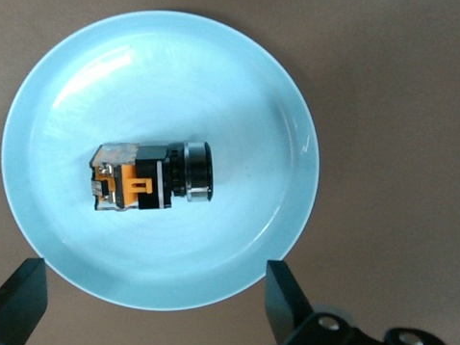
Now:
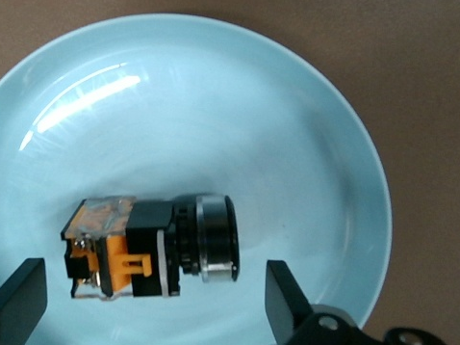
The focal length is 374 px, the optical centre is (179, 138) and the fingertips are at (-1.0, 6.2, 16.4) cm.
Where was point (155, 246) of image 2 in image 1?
[156, 171]
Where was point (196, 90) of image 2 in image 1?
[186, 66]
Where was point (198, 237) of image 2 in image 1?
[185, 169]
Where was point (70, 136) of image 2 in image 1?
[92, 97]
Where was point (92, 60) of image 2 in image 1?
[110, 41]
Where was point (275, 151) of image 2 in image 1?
[242, 113]
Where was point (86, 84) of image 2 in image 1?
[105, 59]
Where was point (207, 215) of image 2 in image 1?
[191, 155]
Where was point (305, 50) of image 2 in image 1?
[265, 40]
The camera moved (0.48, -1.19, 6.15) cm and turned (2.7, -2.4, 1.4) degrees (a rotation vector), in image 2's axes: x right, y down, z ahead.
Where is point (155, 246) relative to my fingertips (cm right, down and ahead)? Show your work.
In image 1: (156, 171)
Lens distortion: small
Without the rotation = (156, 171) rotated by (-2.7, 2.4, -1.4) degrees = (173, 189)
Shift in y = 189 - 246 = -57 px
Pixels from centre = 189 - 138 = 51 px
Depth = (focal length * move down - pixels from centre * move ahead) / shift = (374 * (-1.19) - 51 * 6.15) / (-57) = (-445.06 - 313.65) / (-57) = -758.71 / (-57) = 13.3 cm
Right of the camera = (x - centre x) * depth / focal length = (155 - 179) * 13.3 / 374 = -0.9 cm
Down from the camera = (y - centre y) * depth / focal length = (246 - 138) * 13.3 / 374 = 3.8 cm
Offset = (right, down, depth) - fingertips = (-0.9, 3.8, 13.3) - (-1.0, 6.2, 16.4) = (0.1, -2.4, -3.1) cm
Would closing now pinch that exact spot? no
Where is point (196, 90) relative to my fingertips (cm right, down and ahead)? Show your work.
In image 1: (186, 66)
Lens distortion: small
Without the rotation = (186, 66) rotated by (-2.7, 2.4, -1.4) degrees = (200, 84)
Shift in y = 84 - 90 = -6 px, too small to triangulate
Depth ~ 15.4 cm
Right of the camera = (x - centre x) * depth / focal length = (196 - 179) * 15.4 / 374 = 0.7 cm
Down from the camera = (y - centre y) * depth / focal length = (90 - 138) * 15.4 / 374 = -2.0 cm
Offset = (right, down, depth) - fingertips = (0.7, -2.0, 15.4) - (-1.0, 6.2, 16.4) = (1.7, -8.2, -1.0) cm
Would closing now pinch that exact spot? no
